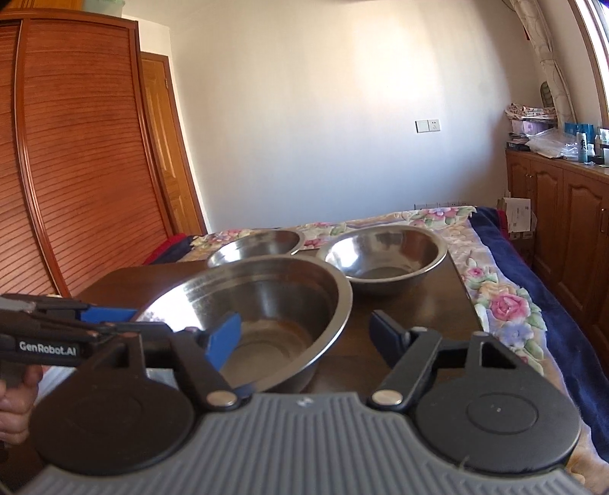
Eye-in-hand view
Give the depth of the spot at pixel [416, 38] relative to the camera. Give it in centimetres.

137.8

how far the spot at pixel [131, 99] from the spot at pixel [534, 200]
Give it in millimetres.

2256

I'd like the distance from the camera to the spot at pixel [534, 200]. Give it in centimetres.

122.0

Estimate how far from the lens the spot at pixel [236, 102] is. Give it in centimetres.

188.2

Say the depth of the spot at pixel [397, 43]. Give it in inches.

56.4

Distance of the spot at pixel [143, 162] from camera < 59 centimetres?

No.

